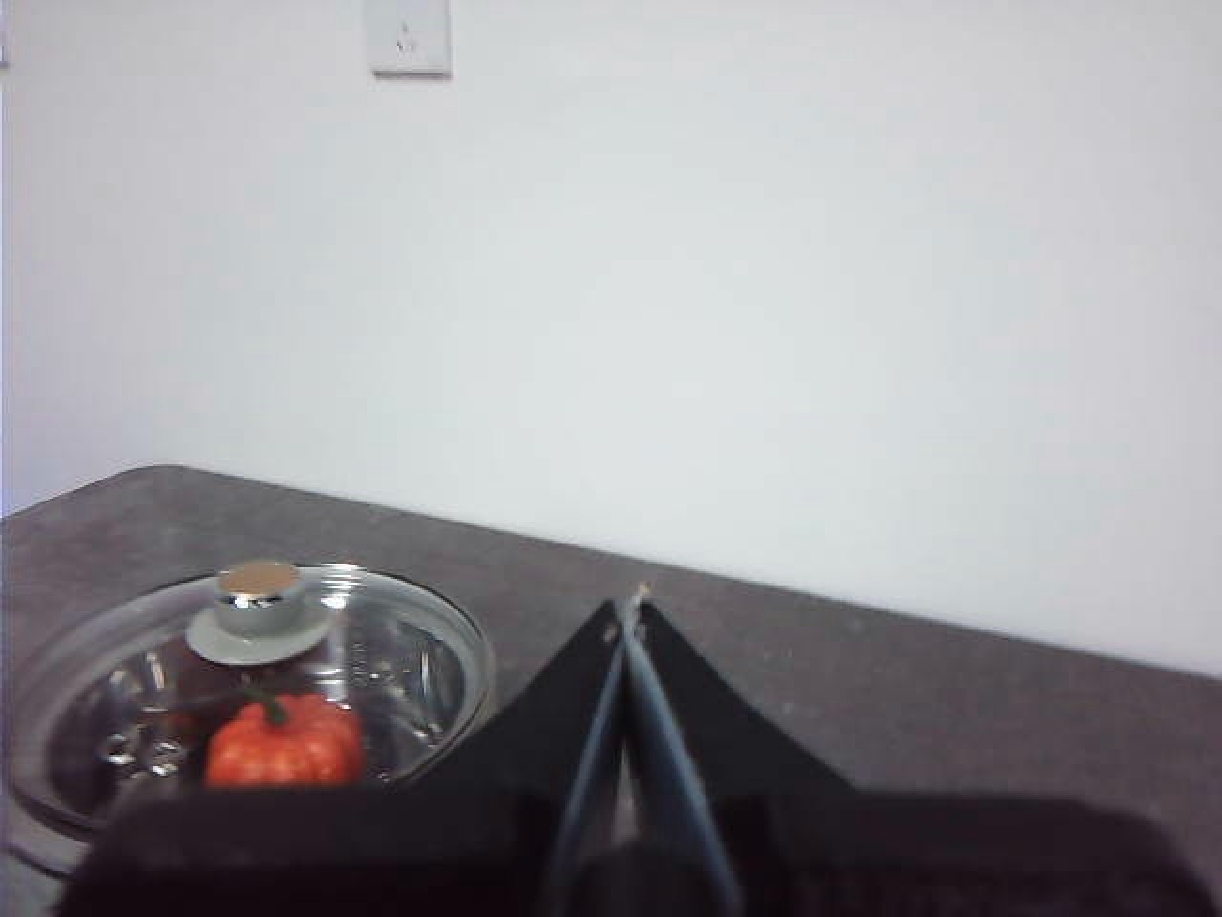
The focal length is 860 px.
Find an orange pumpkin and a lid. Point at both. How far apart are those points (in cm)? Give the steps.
Orange pumpkin: at (283, 742), depth ≈ 45.8 cm
Lid: at (251, 677), depth ≈ 43.5 cm
Difference in the image plane ≈ 4.1 cm
Depth difference = 45.8 - 43.5 = 2.3 cm
Total distance = sqrt(difference in the image plane^2 + depth difference^2) = sqrt(4.1^2 + 2.3^2) = 4.7 cm
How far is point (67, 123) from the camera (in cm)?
97.4
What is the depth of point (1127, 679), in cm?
73.6
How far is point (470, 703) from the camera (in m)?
0.458
